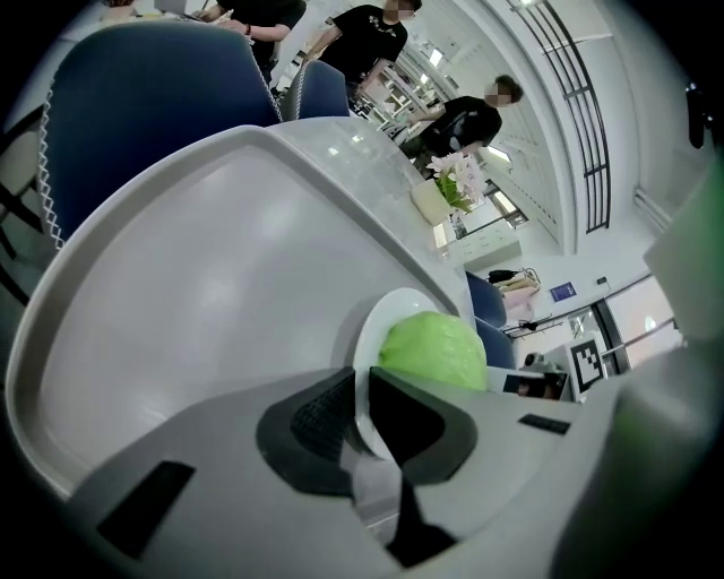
the spot at <491, 261> to the spot at <363, 143> depth separation (cm):
292.7
farther item, the spot at <438, 202> vs the spot at <488, 248>:
spot at <488, 248>
Distance (the spot at <439, 215>, the spot at <488, 248>) (cm):
387.8
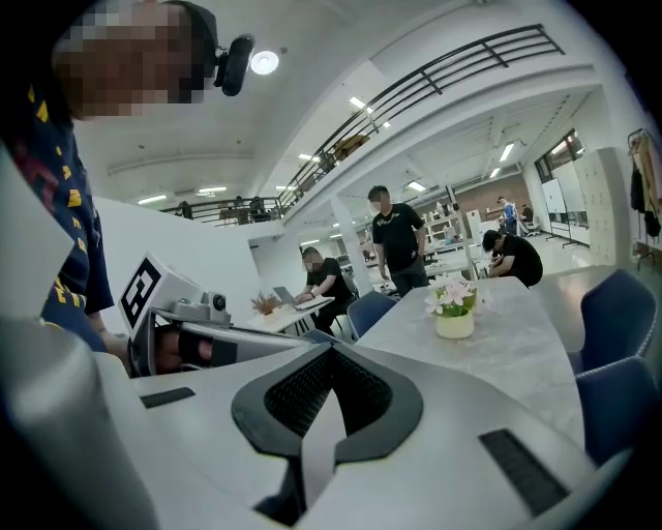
farther item, the spot at <199, 242> vs the spot at <300, 141>:
spot at <300, 141>
Distance (the spot at <205, 280>, the spot at <328, 312>) (cm):
205.7
